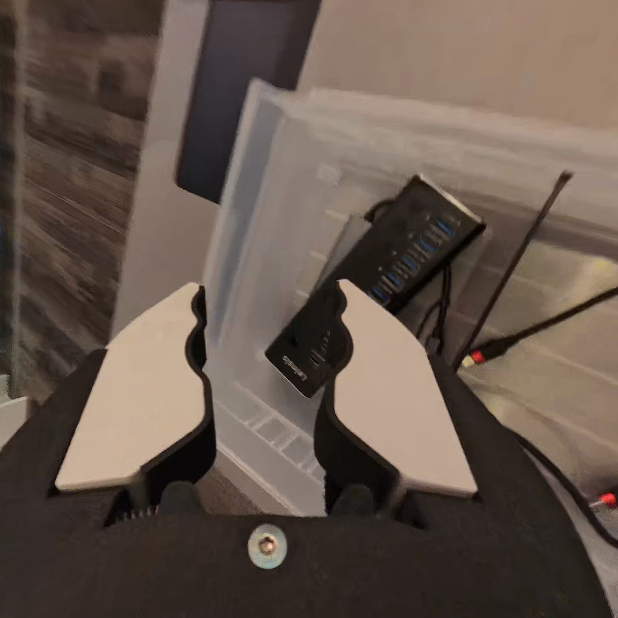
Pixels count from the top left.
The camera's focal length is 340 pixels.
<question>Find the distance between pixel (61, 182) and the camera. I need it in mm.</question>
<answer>around 1715 mm</answer>
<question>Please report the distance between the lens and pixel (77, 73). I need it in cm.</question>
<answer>around 151.4 cm</answer>
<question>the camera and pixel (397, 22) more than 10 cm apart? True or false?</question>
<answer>true</answer>
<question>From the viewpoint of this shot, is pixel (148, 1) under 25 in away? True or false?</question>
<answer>false</answer>
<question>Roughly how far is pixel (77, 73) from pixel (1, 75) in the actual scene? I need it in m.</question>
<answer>around 0.910 m</answer>
